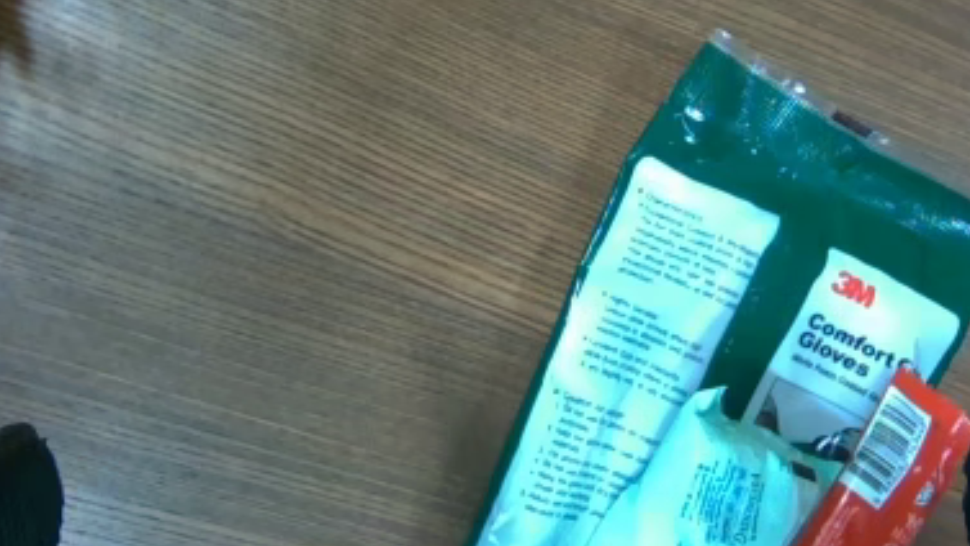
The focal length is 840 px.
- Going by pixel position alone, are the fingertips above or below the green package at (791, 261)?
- below
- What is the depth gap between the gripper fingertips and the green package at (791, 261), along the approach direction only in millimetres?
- about 161 mm
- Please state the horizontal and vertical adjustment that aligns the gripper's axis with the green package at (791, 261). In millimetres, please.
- right 84 mm and down 73 mm
